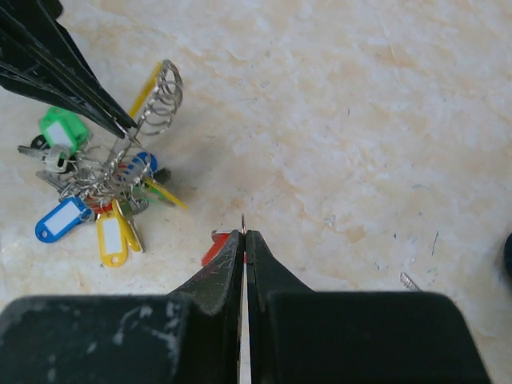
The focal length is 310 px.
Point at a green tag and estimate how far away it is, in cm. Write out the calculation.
Pixel: (61, 127)
Opposite edges: (46, 113), (79, 146)
Apparent size = sqrt((79 - 46)^2 + (146 - 113)^2) = 47 px
Physical size: about 4.5 cm
Depth = focal length * physical size / apparent size = 310 * 4.5 / 47 = 29.7 cm
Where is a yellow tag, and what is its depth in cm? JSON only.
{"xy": [148, 180], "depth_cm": 26.4}
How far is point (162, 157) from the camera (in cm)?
29.3
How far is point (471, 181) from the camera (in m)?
0.312
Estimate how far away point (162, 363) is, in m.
0.029
